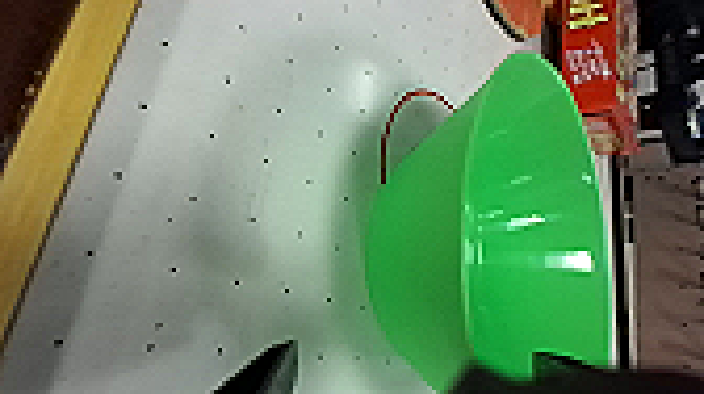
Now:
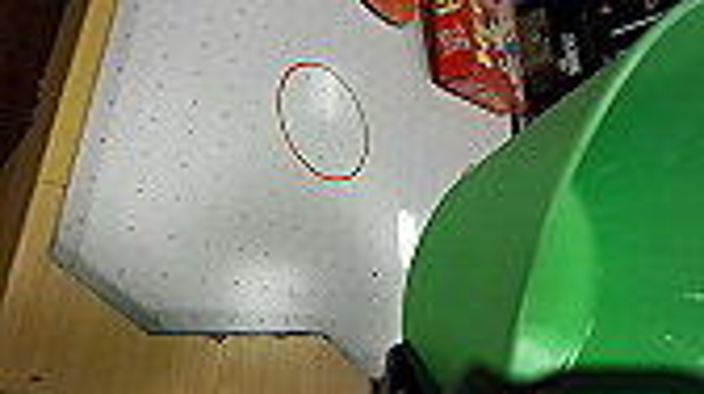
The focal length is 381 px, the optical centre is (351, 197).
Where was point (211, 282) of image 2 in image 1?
out of view
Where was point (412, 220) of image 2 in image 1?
hidden
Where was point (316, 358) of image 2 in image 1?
out of view
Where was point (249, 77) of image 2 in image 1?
[347, 116]
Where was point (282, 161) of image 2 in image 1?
hidden
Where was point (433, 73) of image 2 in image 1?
hidden
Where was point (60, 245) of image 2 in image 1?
out of view
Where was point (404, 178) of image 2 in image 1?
hidden
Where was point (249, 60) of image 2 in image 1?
[349, 88]
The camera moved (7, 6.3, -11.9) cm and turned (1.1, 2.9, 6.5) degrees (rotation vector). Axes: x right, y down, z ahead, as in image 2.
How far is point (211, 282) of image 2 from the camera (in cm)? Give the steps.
In image 1: out of view, so can't triangulate
Depth ~ 26.4 cm
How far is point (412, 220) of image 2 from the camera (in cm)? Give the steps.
In image 1: hidden, so can't triangulate
Depth ~ 46.1 cm
